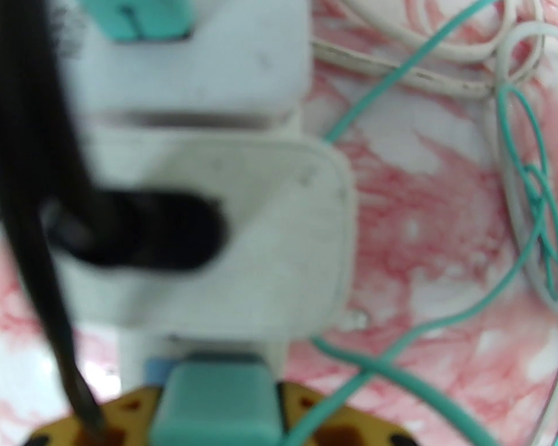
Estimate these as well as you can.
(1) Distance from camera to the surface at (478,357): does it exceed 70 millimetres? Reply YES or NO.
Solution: YES.
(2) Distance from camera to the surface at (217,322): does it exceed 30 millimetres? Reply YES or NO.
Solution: YES.
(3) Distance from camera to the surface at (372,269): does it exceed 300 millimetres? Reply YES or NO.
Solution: NO.
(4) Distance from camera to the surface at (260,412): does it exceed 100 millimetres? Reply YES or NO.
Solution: NO.
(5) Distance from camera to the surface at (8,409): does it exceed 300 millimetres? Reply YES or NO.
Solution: NO.
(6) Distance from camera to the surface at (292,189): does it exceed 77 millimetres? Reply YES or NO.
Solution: NO.
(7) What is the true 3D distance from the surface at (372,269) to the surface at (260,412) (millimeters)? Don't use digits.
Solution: Eighty-six millimetres.
